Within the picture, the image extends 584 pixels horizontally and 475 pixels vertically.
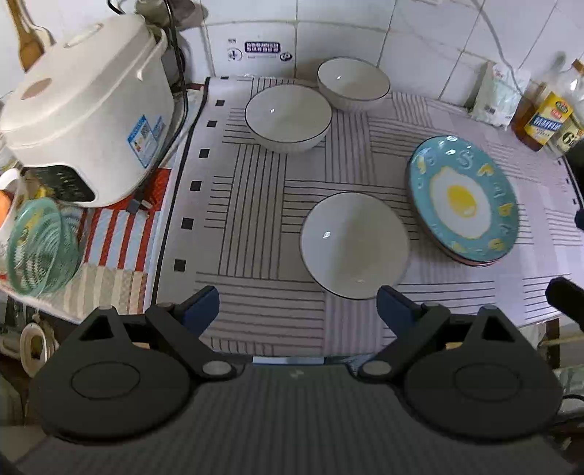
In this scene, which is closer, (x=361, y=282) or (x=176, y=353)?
(x=176, y=353)

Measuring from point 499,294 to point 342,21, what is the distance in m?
0.477

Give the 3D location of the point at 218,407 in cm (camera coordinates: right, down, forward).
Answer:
(-1.7, 3.9, 4.9)

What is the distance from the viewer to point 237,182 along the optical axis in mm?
366

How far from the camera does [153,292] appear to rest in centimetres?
30.2

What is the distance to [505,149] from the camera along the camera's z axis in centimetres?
42.2

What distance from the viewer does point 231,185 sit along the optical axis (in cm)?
36.4

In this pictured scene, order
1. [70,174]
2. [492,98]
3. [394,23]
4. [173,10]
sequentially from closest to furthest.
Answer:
[70,174] → [173,10] → [394,23] → [492,98]

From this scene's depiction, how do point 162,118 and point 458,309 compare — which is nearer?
point 458,309

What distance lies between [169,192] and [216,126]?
126mm

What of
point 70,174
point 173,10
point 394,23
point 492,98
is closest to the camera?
point 70,174

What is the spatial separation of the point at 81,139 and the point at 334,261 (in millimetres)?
318

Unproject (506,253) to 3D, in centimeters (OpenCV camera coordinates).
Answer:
(28.2, 3.5, 28.5)

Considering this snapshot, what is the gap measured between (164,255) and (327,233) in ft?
0.666

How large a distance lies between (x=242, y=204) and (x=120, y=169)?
0.168m

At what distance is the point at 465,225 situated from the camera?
329 millimetres

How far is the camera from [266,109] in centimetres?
37.0

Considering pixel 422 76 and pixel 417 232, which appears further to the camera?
pixel 422 76

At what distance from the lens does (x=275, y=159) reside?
38.3 cm

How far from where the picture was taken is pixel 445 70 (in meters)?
0.400

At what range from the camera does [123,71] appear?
22.8 centimetres

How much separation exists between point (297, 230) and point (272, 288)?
0.079m

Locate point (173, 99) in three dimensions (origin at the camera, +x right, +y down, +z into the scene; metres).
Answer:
(-0.223, -0.234, 0.432)
